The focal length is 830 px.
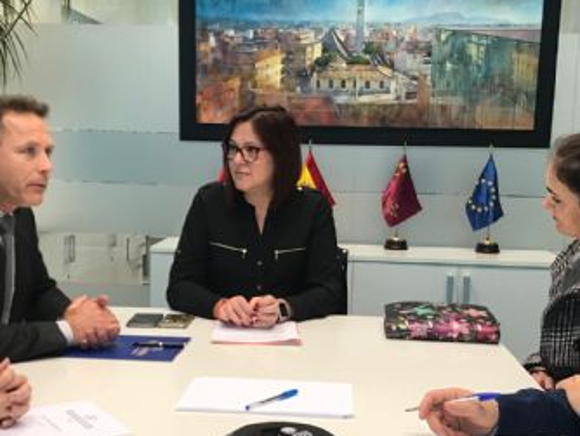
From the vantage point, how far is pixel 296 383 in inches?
74.6

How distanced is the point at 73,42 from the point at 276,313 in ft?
10.4

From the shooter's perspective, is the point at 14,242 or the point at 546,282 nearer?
the point at 14,242

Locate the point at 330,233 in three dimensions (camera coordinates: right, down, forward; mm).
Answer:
(147, 58, 3001)

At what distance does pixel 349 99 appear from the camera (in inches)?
193

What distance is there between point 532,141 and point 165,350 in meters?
3.24

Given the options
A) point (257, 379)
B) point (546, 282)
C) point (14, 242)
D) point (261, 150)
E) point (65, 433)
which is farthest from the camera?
point (546, 282)

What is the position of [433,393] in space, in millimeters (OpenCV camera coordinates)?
(274, 336, 1572)

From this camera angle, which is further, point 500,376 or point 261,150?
point 261,150

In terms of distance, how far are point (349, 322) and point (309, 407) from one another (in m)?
0.95

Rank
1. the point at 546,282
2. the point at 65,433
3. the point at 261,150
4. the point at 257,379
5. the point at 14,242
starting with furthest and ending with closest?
the point at 546,282, the point at 261,150, the point at 14,242, the point at 257,379, the point at 65,433

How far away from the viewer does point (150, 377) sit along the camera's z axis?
1909 mm

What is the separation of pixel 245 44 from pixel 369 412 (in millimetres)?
3527

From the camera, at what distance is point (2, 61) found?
173 inches

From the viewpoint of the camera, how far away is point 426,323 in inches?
95.9

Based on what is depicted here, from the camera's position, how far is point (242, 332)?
242 cm

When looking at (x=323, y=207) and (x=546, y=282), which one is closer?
(x=323, y=207)

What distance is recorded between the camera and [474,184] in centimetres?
490

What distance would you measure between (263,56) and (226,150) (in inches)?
81.2

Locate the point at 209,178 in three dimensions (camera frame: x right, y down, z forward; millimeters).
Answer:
(-488, -238, 5020)

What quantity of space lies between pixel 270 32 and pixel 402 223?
1352 millimetres

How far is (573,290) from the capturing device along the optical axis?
7.25 ft

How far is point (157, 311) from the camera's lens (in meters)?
2.74
